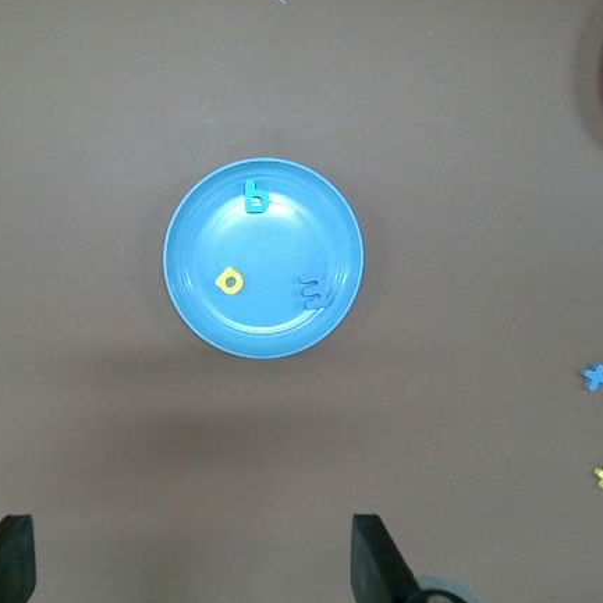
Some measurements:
What up/down adjustment of the end effector, in its own frame, centers it on the blue plate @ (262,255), in inches? Roughly is fine.
Answer:
4in up.
Ignoring left-right and up-down, how far ahead of the fingers along the gripper's pointing direction is the blue plate, in inches? Roughly is fine.
Answer:
15in.
Is the blue plate right of the gripper or left of it?
Answer:
Right.
